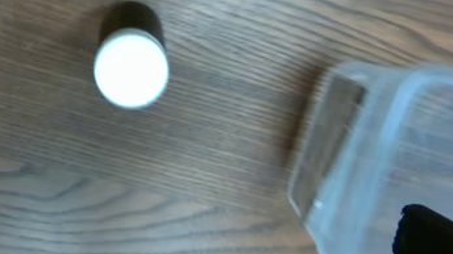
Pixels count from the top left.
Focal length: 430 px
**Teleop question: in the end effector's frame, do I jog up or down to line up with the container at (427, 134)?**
Down

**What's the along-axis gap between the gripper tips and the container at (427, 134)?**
0.186 metres

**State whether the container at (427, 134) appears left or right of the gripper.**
Right

